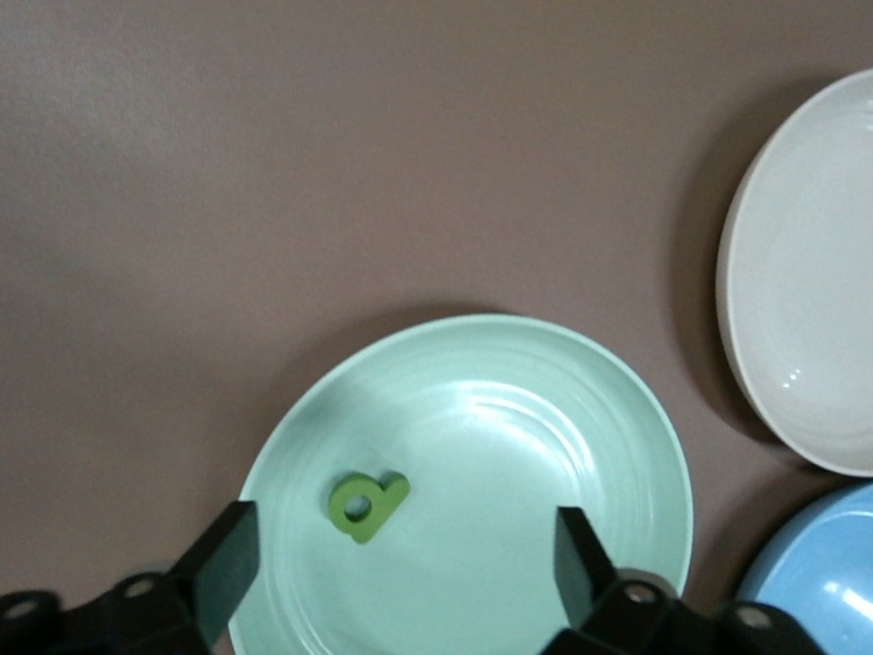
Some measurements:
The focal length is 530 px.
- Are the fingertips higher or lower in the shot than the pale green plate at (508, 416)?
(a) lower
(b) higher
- (a) lower
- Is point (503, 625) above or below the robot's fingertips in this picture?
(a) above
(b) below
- (b) below
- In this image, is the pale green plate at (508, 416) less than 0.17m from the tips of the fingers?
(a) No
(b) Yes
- (b) Yes
